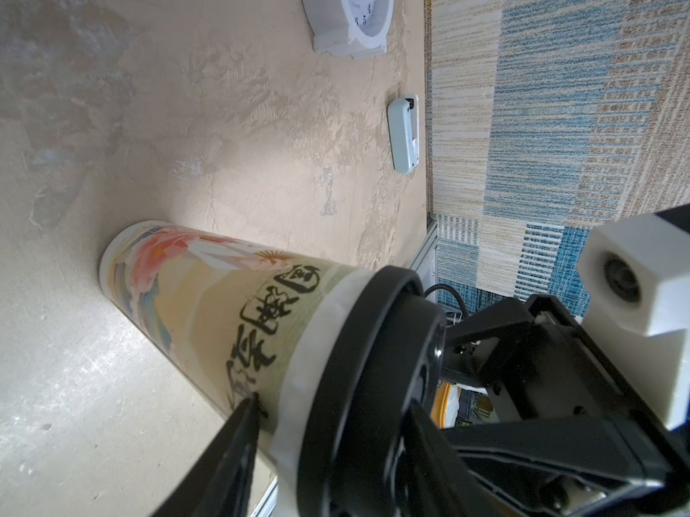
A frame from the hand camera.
- With 2 in more along my pointing direction, would I still be short of the lidded milk tea cup at pixel (208,313)?
[A] Yes [B] No
- [B]
- Which side would I find the lidded milk tea cup at pixel (208,313) on relative to my fingers, left or right?
[A] right [B] left
- [B]
